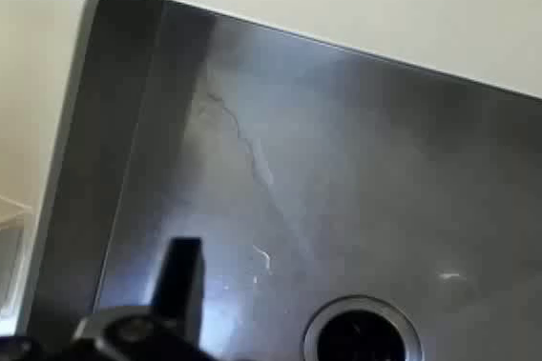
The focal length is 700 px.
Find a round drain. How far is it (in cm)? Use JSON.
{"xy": [361, 337], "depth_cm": 70.1}
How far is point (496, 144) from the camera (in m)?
0.640
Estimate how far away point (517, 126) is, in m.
0.633
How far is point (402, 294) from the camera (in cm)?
68.1
